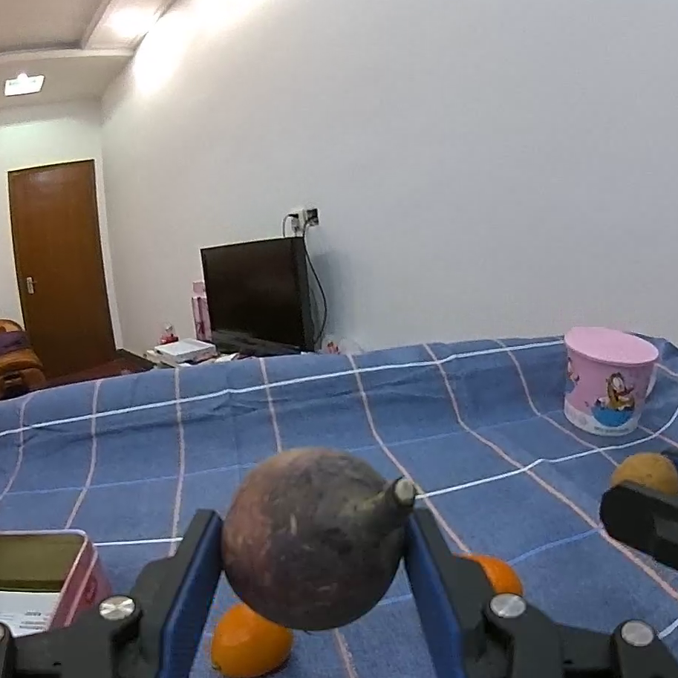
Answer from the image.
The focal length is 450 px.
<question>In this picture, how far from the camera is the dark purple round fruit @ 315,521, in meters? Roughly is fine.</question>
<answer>About 0.10 m</answer>
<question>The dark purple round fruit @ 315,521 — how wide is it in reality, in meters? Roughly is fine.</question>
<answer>About 0.04 m</answer>
